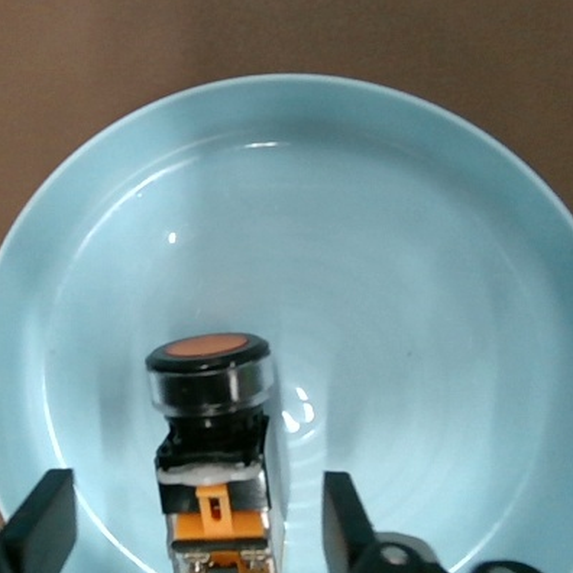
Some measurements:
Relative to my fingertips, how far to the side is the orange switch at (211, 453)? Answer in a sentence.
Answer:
I need to move sideways to line up with the orange switch at (211, 453), and the move is 0.005 m right.
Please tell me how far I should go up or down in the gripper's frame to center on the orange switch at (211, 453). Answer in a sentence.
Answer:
To line the gripper up with the orange switch at (211, 453) in its own frame, it must move 0.026 m up.
